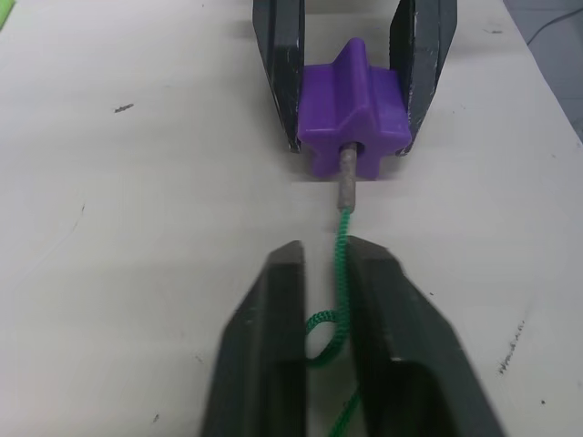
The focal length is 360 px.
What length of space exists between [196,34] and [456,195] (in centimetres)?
12.7

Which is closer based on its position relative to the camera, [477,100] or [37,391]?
[37,391]

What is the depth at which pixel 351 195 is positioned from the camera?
9.7 cm

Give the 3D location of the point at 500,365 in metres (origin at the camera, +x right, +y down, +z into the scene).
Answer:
(0.050, 0.036, 0.084)

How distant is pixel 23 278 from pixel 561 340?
144mm

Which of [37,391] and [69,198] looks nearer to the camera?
[37,391]

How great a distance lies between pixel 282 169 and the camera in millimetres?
116

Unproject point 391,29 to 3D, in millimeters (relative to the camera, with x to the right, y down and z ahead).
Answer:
(34, -62, 118)

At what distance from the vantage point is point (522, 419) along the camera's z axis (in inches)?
3.09

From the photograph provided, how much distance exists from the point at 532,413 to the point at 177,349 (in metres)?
0.08

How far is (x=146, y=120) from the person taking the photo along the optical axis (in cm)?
13.0

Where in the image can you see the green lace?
[344,265]

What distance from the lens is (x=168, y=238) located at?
10.5 cm

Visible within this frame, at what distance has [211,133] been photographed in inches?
4.93

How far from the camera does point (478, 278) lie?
95mm

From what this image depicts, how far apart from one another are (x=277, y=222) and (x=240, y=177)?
2.0 cm

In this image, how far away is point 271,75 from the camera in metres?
0.10

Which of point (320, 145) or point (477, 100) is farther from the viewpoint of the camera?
point (477, 100)
